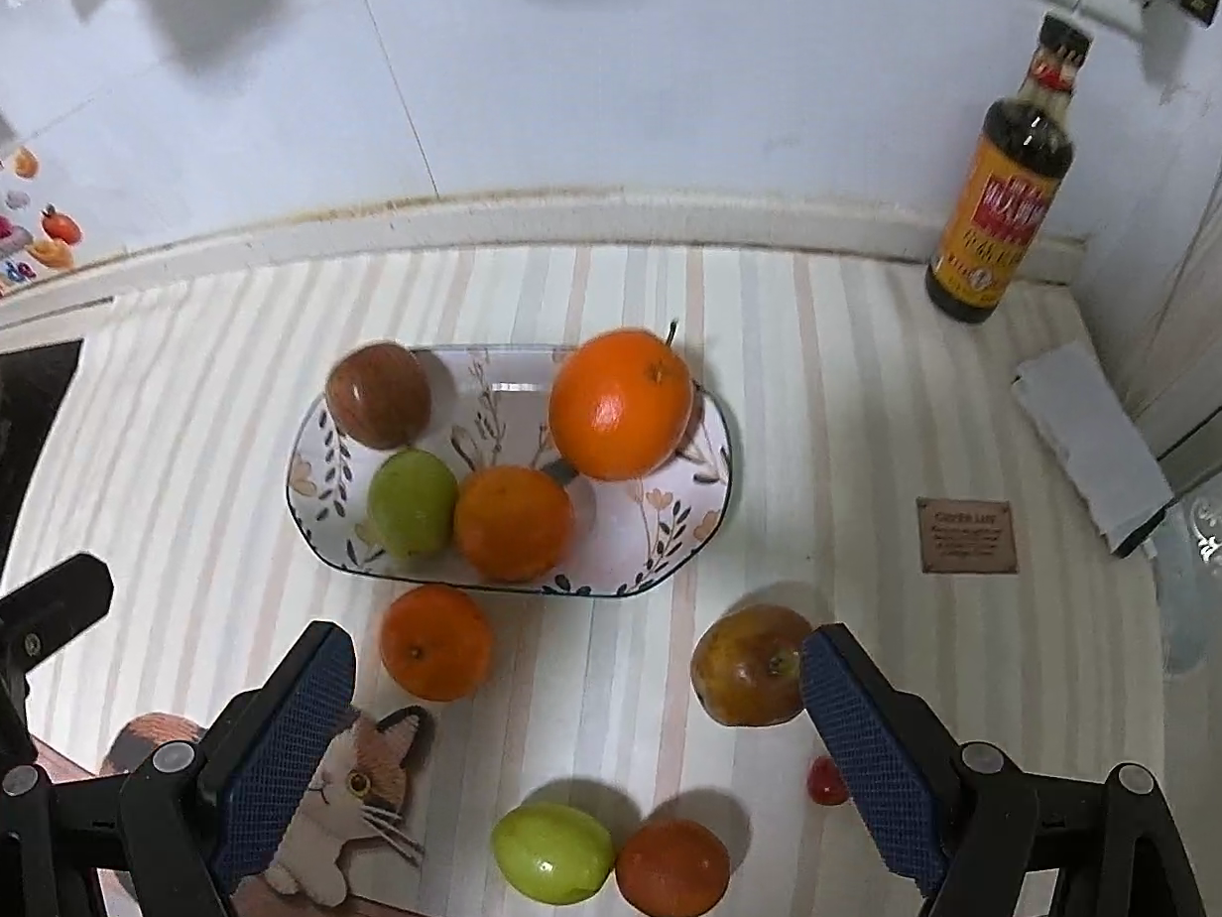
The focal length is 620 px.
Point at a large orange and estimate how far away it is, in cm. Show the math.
Pixel: (620, 412)
Endpoints: (563, 455), (677, 355)
Apparent size = √((677 − 563)² + (455 − 355)²) = 152 px
True size ≈ 8.0 cm
Distance from the camera = focal length × true size / apparent size = 620 × 8.0 / 152 = 32.6 cm
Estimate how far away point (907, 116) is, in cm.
31.6
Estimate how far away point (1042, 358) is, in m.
0.351
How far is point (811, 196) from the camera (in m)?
0.400
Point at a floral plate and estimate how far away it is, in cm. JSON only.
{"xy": [637, 533], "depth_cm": 34.4}
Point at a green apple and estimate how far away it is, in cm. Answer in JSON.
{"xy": [554, 851], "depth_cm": 24.3}
